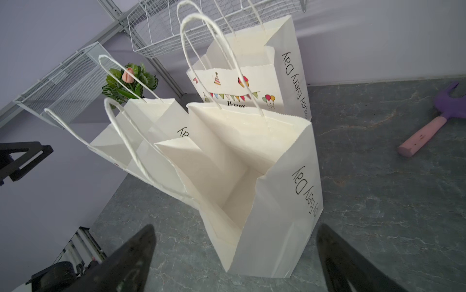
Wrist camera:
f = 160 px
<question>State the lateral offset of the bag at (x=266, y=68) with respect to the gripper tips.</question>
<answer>right by 4.5 cm</answer>
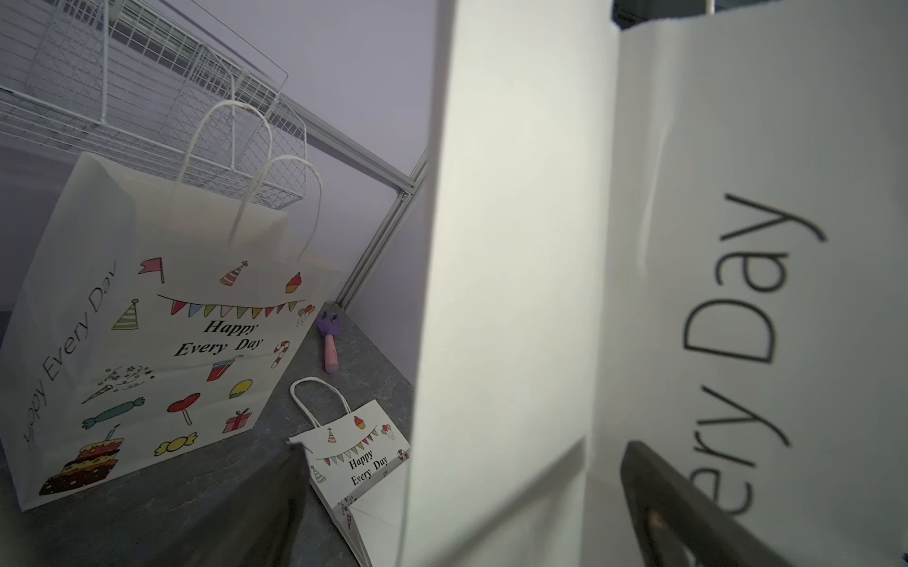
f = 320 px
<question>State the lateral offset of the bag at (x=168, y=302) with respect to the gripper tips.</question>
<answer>left by 25.3 cm</answer>
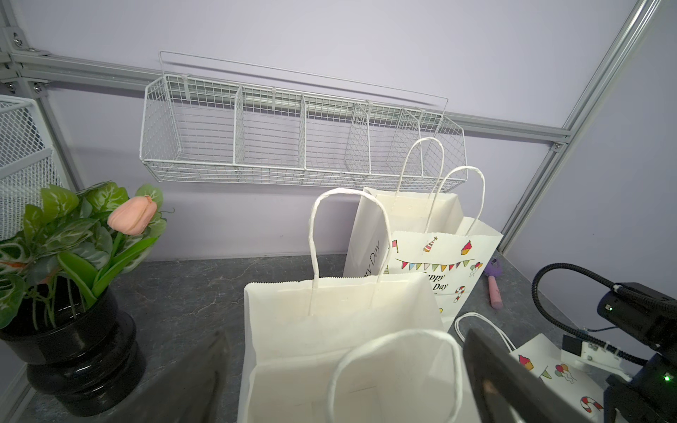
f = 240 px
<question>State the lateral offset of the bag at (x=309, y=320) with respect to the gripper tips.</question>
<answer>left by 3.8 cm</answer>
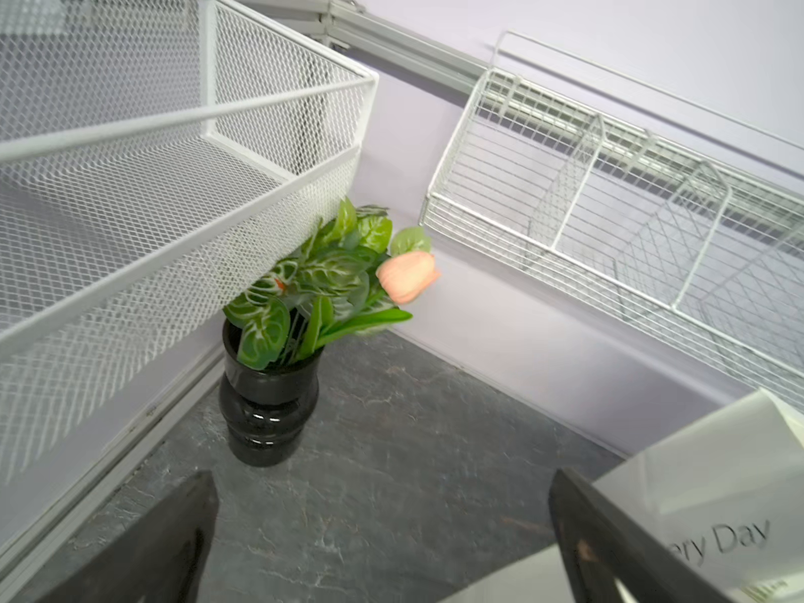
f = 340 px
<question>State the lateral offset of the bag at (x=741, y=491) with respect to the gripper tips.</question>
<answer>right by 30.2 cm</answer>
